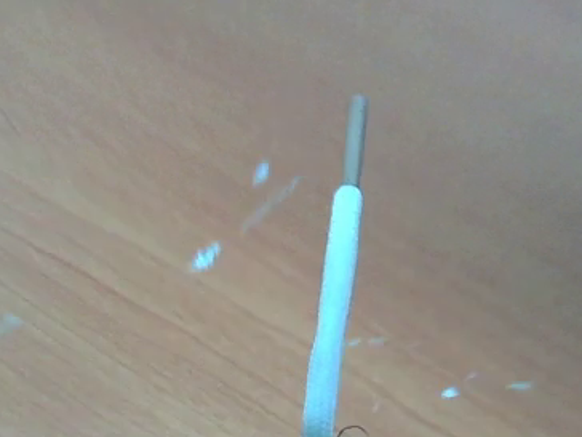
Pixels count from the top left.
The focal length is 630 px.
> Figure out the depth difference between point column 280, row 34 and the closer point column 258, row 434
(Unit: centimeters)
Approx. 4.4 cm.
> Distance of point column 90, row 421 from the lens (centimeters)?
Approx. 22.1 cm.
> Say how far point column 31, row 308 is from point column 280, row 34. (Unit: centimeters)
Approx. 14.5 cm.
